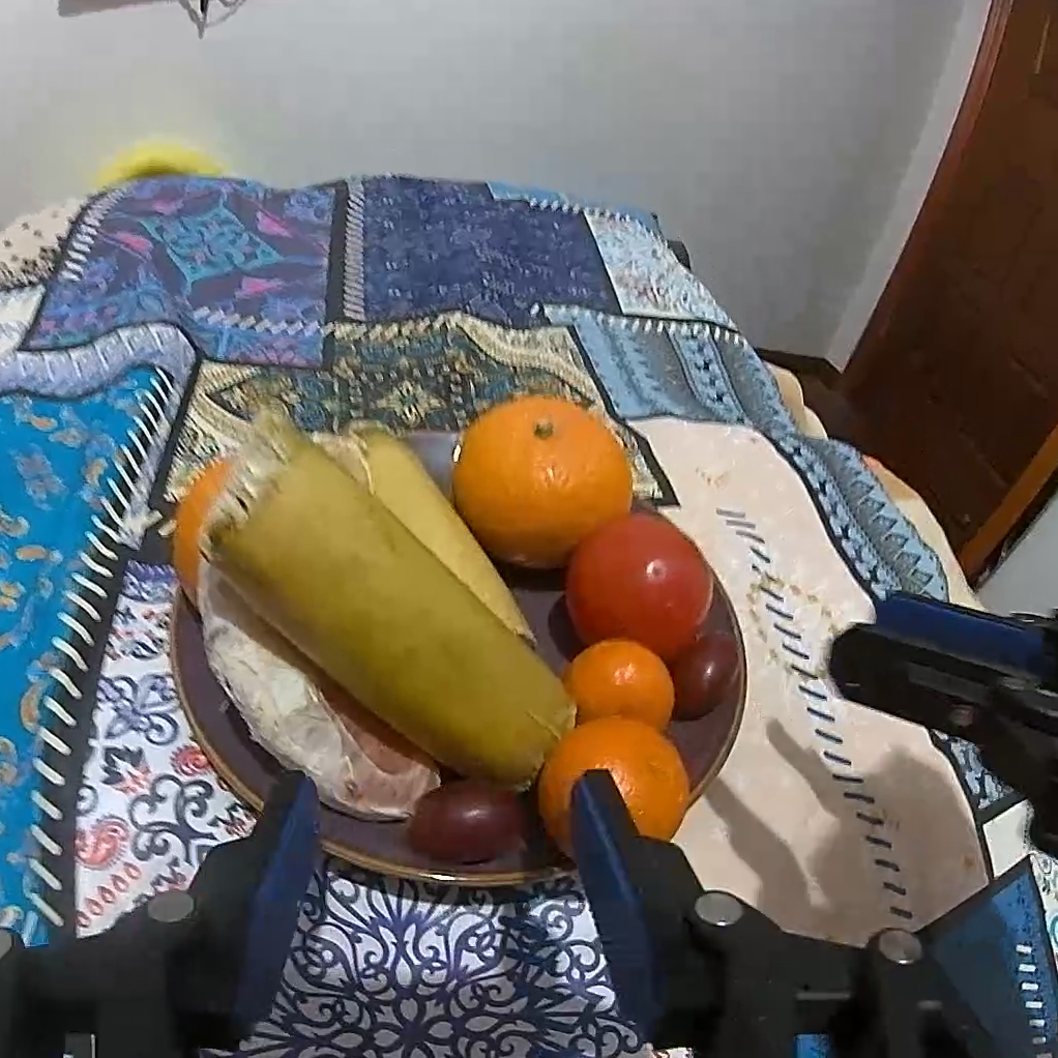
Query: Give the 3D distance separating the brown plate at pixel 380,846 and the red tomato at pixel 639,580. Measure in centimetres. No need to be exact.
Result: approx. 11 centimeters
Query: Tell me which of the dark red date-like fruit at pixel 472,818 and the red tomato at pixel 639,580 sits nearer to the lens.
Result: the dark red date-like fruit
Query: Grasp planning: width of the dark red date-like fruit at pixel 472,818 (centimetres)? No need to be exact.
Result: approx. 3 centimeters
